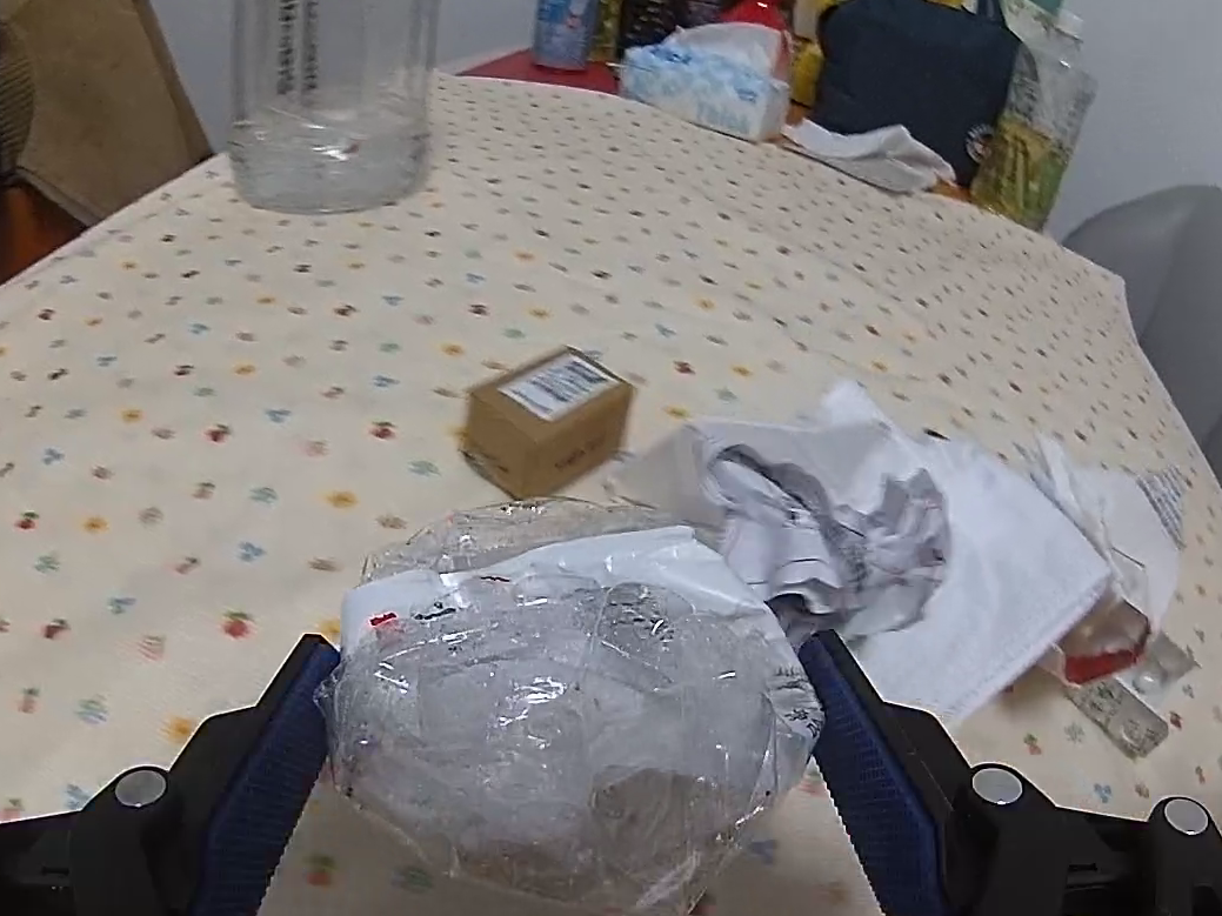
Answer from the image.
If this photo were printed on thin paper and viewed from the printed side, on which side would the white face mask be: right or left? Right
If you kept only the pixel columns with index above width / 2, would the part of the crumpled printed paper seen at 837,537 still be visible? Yes
